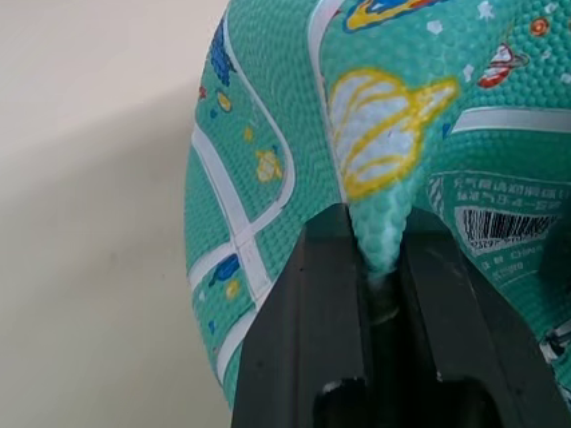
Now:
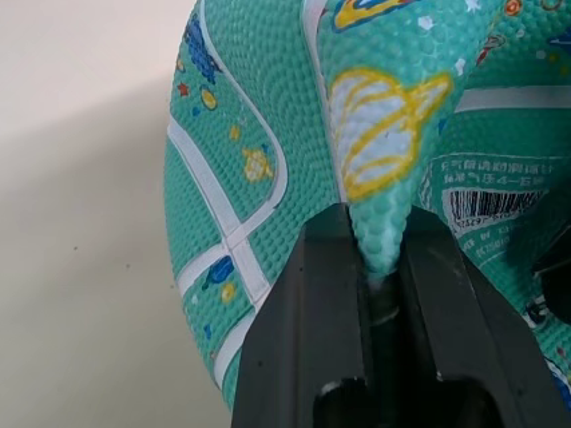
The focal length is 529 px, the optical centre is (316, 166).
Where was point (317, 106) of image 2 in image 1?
moved
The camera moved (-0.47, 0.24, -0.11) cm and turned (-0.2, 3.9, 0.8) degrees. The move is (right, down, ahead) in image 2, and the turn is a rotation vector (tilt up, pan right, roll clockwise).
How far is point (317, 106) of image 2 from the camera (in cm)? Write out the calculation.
In image 1: it moved, so can't triangulate
Depth ≈ 9.5 cm
